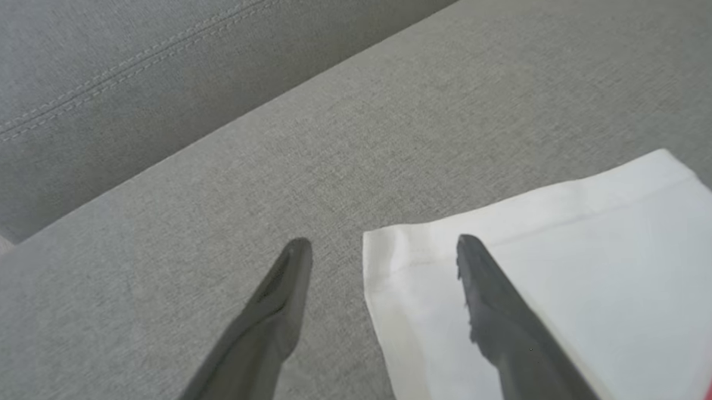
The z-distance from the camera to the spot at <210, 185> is 7.1 inches.
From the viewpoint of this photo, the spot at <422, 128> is 6.8 inches away.
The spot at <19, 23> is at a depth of 10.6 inches.
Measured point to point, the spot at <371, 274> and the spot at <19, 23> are 12.4 inches apart.
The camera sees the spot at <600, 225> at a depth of 5.3 inches.
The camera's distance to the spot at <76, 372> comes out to 5.5 inches.
